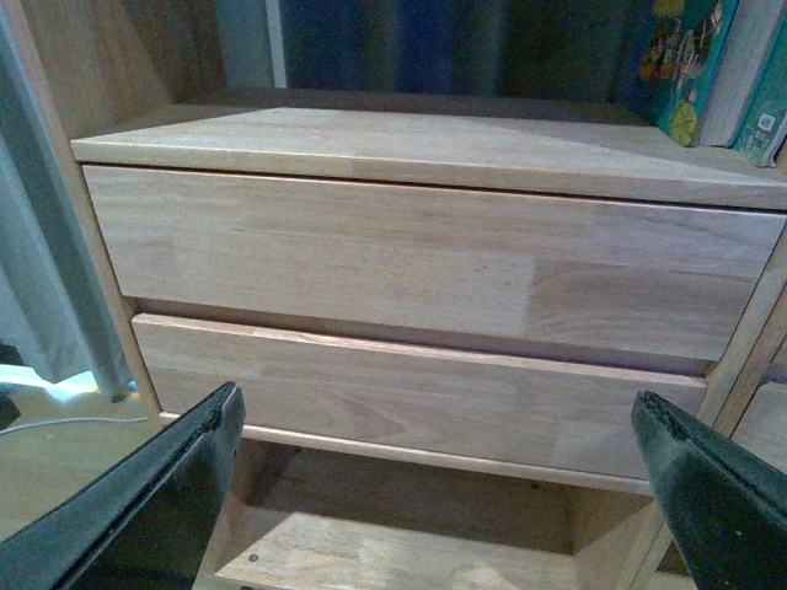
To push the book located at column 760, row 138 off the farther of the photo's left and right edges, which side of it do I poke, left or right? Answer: Right.
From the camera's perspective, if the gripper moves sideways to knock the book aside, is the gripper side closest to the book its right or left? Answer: Right.
